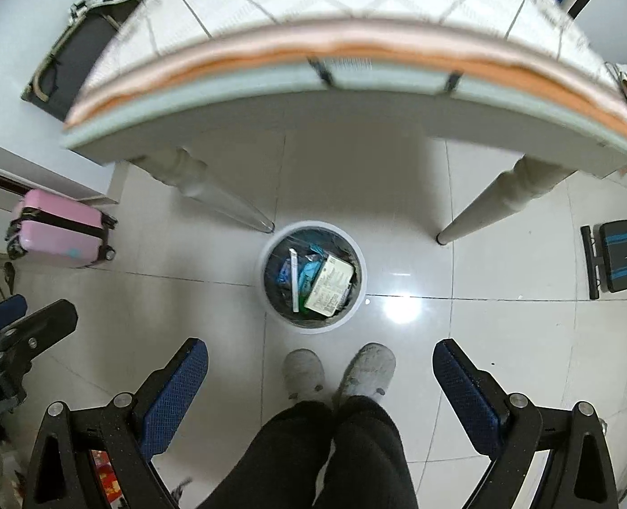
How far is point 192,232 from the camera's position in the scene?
3.084 ft

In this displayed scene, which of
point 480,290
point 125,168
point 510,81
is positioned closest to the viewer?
point 510,81

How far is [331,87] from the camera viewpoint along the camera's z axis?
0.554 ft

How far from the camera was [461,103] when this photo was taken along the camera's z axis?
0.159 metres

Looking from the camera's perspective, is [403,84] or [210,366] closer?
[403,84]

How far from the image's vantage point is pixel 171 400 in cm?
7.7

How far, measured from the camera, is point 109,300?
96.7 centimetres

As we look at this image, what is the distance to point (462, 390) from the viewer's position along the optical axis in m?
0.081

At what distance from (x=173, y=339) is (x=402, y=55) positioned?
1039 mm

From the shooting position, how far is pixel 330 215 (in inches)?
34.37

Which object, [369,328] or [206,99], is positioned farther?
[369,328]

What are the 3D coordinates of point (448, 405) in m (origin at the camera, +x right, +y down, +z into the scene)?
(0.435, 0.486, 0.723)

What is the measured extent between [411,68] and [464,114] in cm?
5.7

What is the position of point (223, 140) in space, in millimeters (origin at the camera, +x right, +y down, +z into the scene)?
(-359, -453, 993)

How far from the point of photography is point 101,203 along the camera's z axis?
102.7 centimetres

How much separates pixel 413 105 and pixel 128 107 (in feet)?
0.819

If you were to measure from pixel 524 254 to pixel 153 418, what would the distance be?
40.80 inches

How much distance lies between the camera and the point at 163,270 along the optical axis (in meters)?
0.938

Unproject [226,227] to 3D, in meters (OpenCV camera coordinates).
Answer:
(-0.299, -0.095, 0.920)

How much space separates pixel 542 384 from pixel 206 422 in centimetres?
125.6

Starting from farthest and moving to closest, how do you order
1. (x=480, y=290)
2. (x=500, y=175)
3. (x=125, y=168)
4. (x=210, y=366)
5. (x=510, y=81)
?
(x=125, y=168)
(x=210, y=366)
(x=480, y=290)
(x=500, y=175)
(x=510, y=81)

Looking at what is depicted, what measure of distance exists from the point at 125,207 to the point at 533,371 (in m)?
1.779
